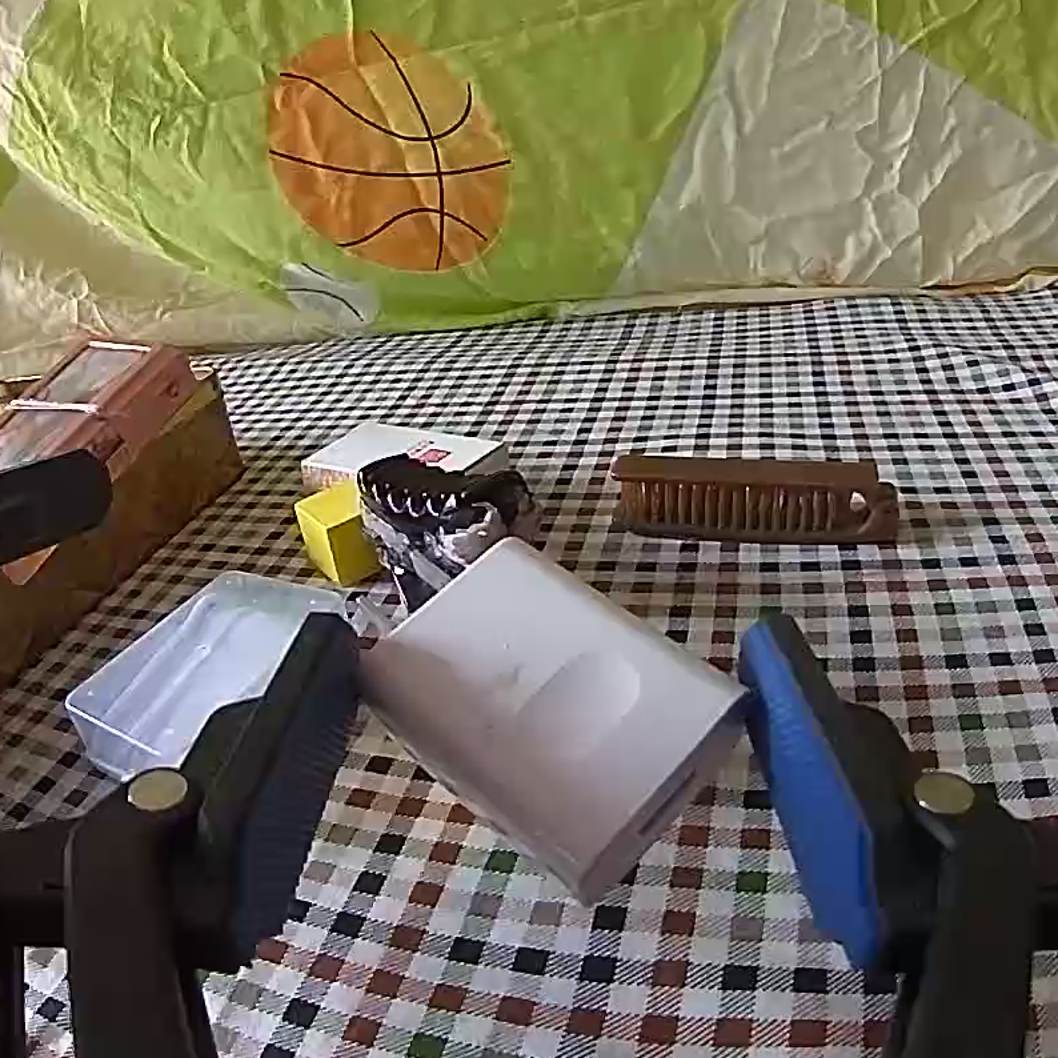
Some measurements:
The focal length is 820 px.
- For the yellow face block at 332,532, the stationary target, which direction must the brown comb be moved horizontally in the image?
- left
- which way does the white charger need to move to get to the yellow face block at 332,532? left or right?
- left
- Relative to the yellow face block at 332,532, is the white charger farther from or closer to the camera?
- closer
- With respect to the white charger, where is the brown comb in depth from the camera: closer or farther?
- farther
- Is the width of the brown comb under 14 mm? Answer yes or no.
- no
